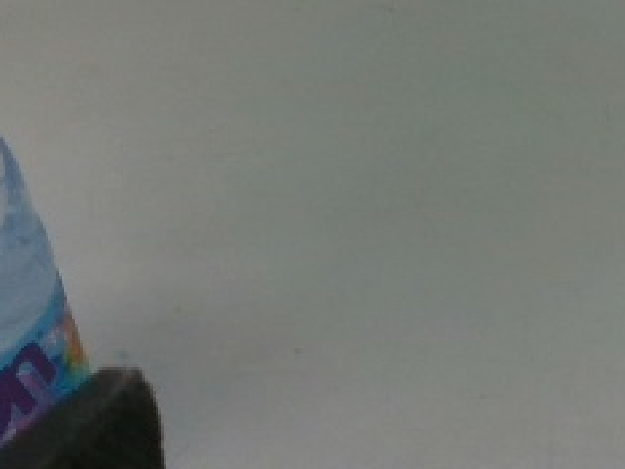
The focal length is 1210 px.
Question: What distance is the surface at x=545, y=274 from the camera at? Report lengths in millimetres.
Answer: 380 millimetres.

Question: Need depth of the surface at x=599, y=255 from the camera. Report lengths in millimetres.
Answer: 384 millimetres.

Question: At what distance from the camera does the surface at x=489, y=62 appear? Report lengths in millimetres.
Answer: 492 millimetres.

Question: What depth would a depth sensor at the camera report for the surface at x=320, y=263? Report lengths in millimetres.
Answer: 399 millimetres.

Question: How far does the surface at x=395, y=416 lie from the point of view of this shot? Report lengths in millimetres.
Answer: 340 millimetres.

